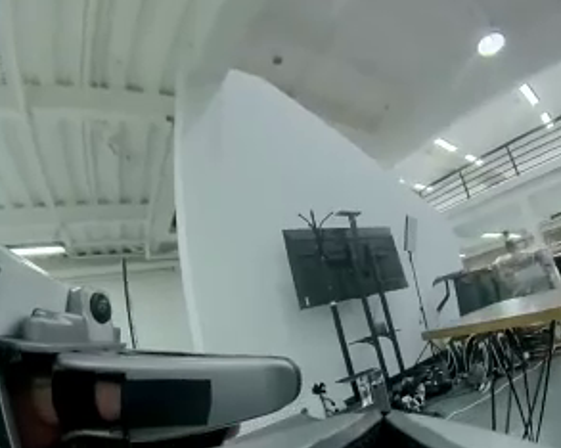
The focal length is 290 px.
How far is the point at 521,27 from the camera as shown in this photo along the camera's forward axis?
152.98 inches

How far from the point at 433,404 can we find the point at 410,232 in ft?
5.911

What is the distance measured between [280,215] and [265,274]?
58.4cm

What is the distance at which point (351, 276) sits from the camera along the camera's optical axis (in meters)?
2.476

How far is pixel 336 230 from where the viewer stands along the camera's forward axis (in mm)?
2631

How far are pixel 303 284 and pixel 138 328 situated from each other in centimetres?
324.3

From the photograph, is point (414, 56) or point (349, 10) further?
point (414, 56)

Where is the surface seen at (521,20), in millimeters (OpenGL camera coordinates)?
(4043, 4184, -3762)

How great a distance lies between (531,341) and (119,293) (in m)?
5.369

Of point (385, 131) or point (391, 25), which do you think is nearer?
point (391, 25)

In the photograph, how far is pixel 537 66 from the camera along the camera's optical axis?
442.8 centimetres

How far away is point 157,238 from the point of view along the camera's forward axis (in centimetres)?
384.5

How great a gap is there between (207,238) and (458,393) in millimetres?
2118

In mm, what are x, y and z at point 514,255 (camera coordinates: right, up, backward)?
(2119, -233, -2076)

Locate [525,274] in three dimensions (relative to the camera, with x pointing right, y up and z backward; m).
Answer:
(2.142, -0.398, -1.925)

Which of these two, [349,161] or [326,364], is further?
[349,161]

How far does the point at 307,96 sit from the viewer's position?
613.0cm

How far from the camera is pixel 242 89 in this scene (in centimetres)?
311.5

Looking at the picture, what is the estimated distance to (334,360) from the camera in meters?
2.289

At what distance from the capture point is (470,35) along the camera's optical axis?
14.348ft

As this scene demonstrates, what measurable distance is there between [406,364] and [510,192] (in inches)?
174.19

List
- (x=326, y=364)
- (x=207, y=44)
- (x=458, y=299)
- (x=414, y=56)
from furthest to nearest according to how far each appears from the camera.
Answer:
(x=414, y=56), (x=458, y=299), (x=326, y=364), (x=207, y=44)

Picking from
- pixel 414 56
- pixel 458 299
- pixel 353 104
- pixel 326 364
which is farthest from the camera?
pixel 353 104
